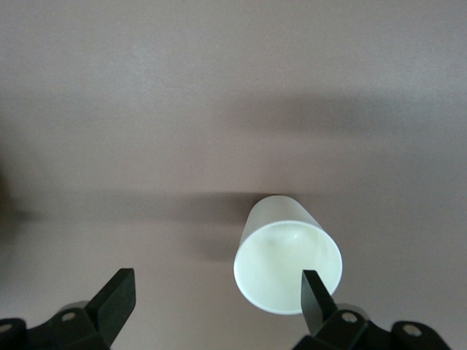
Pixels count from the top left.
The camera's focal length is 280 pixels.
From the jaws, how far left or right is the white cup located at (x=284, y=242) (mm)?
Right by 59 mm.
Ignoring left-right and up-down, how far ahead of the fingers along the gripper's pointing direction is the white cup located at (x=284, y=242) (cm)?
11.6 cm.
